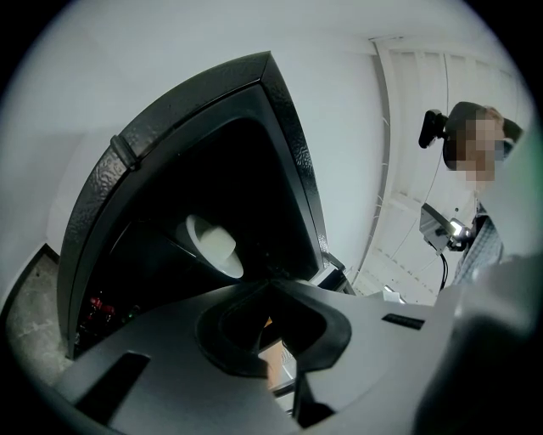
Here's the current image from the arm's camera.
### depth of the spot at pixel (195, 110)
About 5.0 centimeters

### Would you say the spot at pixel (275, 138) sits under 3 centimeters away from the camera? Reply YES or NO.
NO

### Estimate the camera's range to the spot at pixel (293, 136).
About 8.5 centimeters

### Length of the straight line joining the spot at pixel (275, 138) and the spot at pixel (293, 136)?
About 1.5 centimeters

